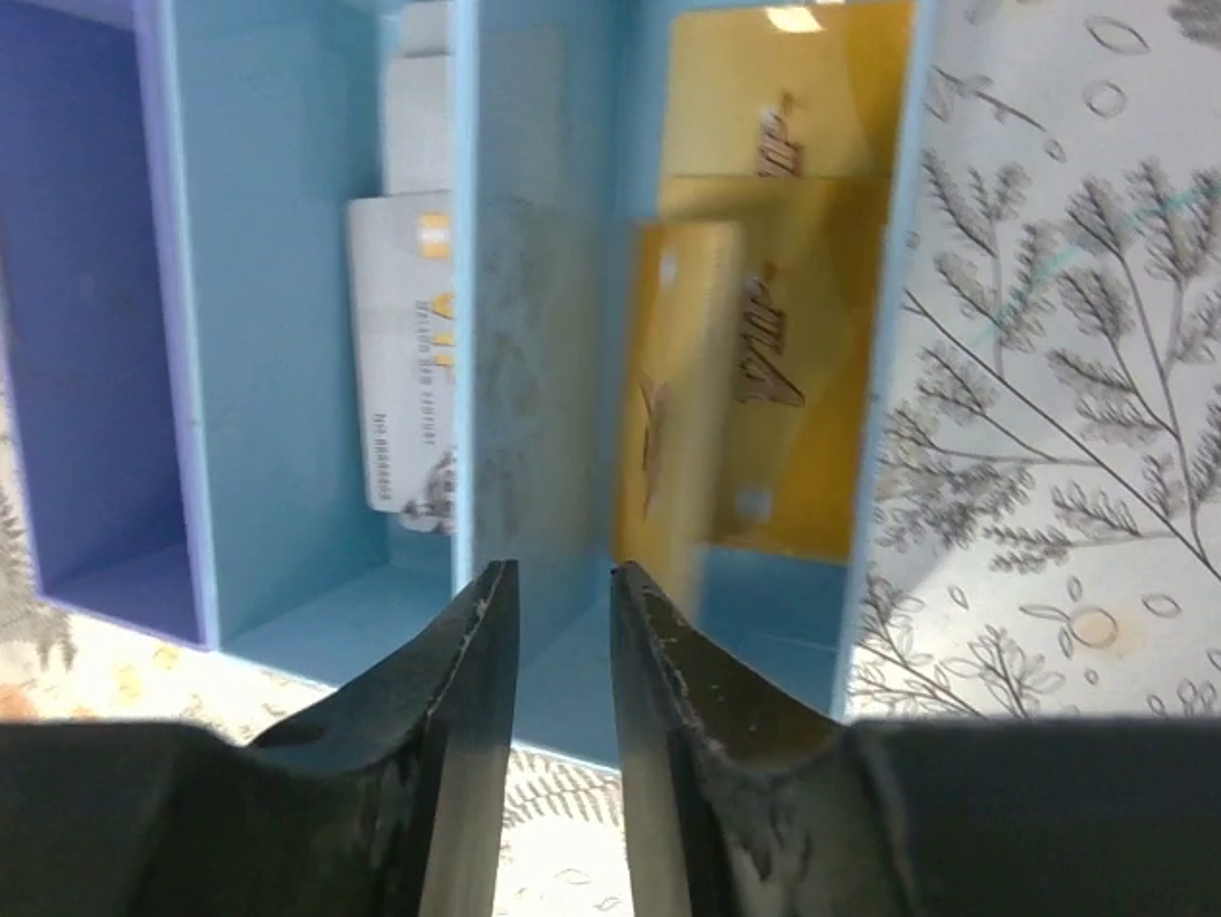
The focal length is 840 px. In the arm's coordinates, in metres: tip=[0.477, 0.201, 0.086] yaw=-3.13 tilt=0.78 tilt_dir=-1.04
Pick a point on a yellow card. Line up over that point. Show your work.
Yellow card: pixel (680, 347)
Going straight down, the gripper lands at: (663, 506)
Gap right in the picture ≈ 0.002 m
Gap up in the picture ≈ 0.037 m
Picture right, in the arm's axes = (cos(yaw), sin(yaw)) = (cos(-3.13), sin(-3.13)) = (-1.000, -0.012)
Picture up, in the arm's axes = (-sin(yaw), cos(yaw)) = (0.012, -1.000)
Move = gap right × picture right + gap up × picture up = 0.002 × (-1.000, -0.012) + 0.037 × (0.012, -1.000) = (-0.002, -0.037) m
Target = tip + move = (0.477, 0.201) + (-0.002, -0.037) = (0.475, 0.164) m
Distance to move = √((-0.002)² + (-0.037)²) = 0.037 m
Lined up to begin with (within 0.02 m)? 0.037 ≥ 0.02, so no
